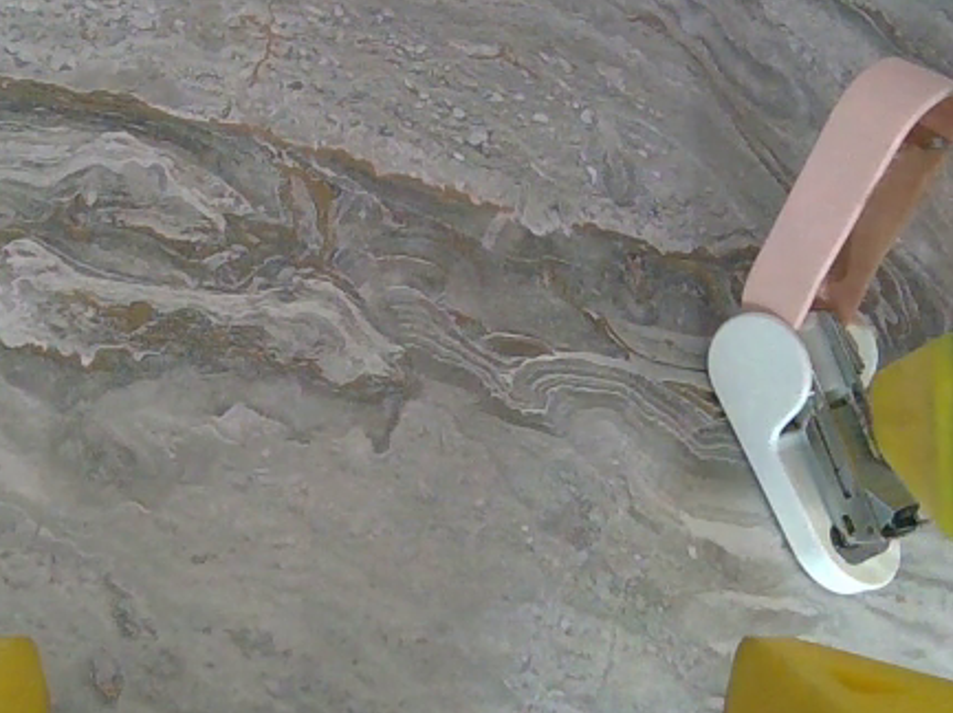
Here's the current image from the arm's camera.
Operator: In the left-right direction, how far is the stapler located at (x=791, y=362) from the fingers? Report lengths in centimeters.
Robot: right 8.7 centimeters
Operator: How far does the hand have to reach forward to get level with the stapler located at (x=791, y=362)? Report lengths in centimeters.
Robot: 9.9 centimeters
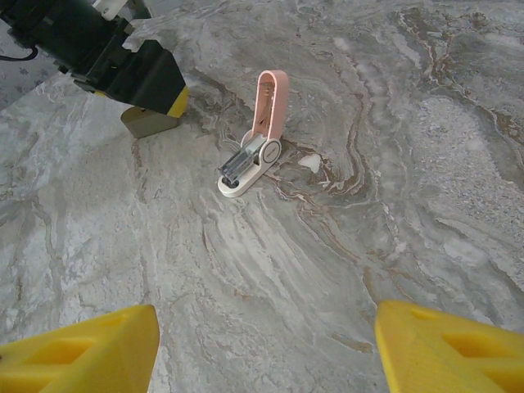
Operator: In the left-right direction, how far is the stapler located at (x=260, y=146) from the fingers? Report lengths in centimeters.
Robot: left 0.2 centimeters
Operator: How far does the hand have to reach forward to get level with the stapler located at (x=260, y=146)? Report lengths in centimeters.
Robot: 19.9 centimeters
